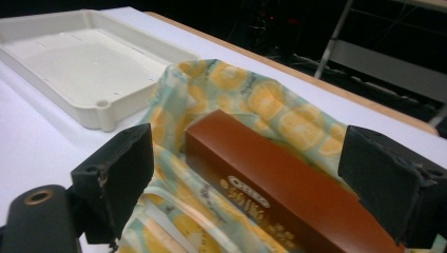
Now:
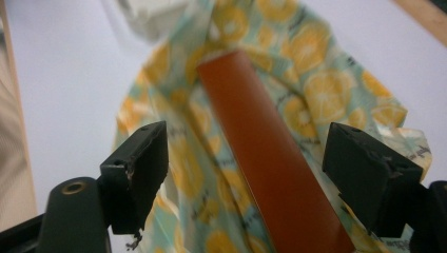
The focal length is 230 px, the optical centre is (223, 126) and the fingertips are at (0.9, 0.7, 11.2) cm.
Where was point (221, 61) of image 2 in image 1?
[209, 117]
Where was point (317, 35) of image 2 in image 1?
[269, 89]
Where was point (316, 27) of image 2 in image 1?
[266, 85]
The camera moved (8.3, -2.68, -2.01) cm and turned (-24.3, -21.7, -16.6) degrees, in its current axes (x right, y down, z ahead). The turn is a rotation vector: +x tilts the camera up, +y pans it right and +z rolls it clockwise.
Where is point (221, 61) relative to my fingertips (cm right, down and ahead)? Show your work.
In image 1: (209, 117)
Lens distortion: small
With the camera's turn undone = (209, 117) rotated by (24.3, 21.7, 16.6) degrees = (323, 17)
Shift in x = 323 − 221 = 102 px
Pixels from centre = 323 − 223 = 100 px
Depth = (focal length × move right − pixels from centre × move ahead) ÷ shift = (230 × 8.3 − 100 × (-2.01)) ÷ 102 = (1909 − (-201)) ÷ 102 = 2110 ÷ 102 = 20.7 cm
Right of the camera = (x − centre x) × depth ÷ focal length = (221 − 223) × 20.7 ÷ 230 = -0.2 cm
Down from the camera = (y − centre y) × depth ÷ focal length = (61 − 126) × 20.7 ÷ 230 = -5.8 cm
From the fingertips = (right, down, depth) − fingertips = (-0.2, -5.8, 20.7) − (0.9, 0.7, 11.2) = (-1.1, -6.5, 9.5) cm
Between the fingers? no
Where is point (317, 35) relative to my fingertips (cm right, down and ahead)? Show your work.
In image 1: (269, 89)
Lens distortion: small
With the camera's turn undone = (269, 89) rotated by (24.3, 21.7, 16.6) degrees = (424, -7)
Shift in x = 424 − 317 = 107 px
Pixels from centre = 424 − 223 = 201 px
Depth = (focal length × move right − pixels from centre × move ahead) ÷ shift = (230 × 8.3 − 201 × (-2.01)) ÷ 107 = (1909 − (-404.01)) ÷ 107 = 2313.01 ÷ 107 = 21.6 cm
Right of the camera ≈ 9.0 cm
Down from the camera ≈ -8.6 cm
From the fingertips = (right, down, depth) − fingertips = (9.0, -8.6, 21.6) − (0.9, 0.7, 11.2) = (8.1, -9.3, 10.4) cm
Between the fingers? no
